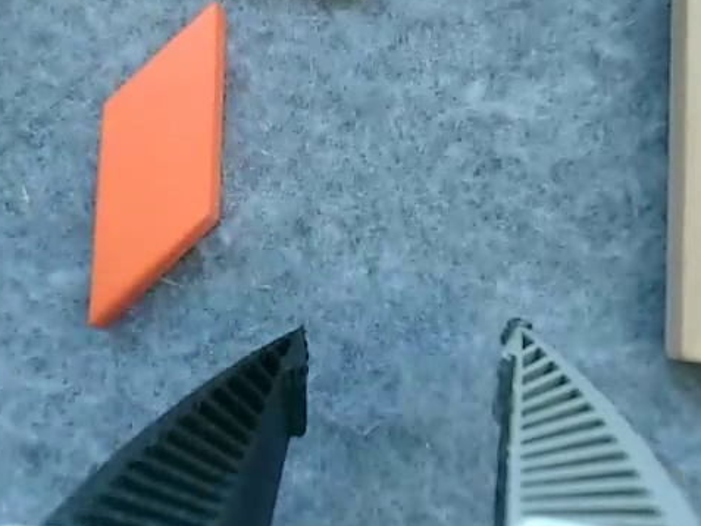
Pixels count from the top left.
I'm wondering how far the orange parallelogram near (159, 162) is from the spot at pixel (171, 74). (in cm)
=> Estimated: 2.0 cm.
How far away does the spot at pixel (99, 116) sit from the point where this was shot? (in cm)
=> The spot at pixel (99, 116) sits about 15.0 cm away.
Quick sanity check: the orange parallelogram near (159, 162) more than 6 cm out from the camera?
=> Yes.
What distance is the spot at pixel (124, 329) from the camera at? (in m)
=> 0.143 m or so.
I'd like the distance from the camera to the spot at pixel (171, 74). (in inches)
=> It's 5.5 in away.
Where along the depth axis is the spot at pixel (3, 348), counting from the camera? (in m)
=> Close to 0.145 m.
